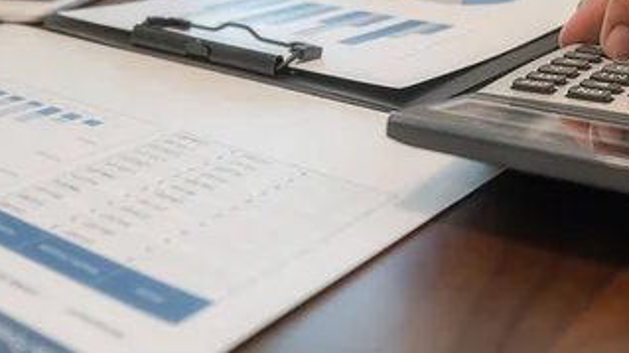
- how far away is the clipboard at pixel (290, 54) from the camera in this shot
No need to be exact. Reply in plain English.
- In this image, the depth of the clipboard at pixel (290, 54) is roughly 58 cm.
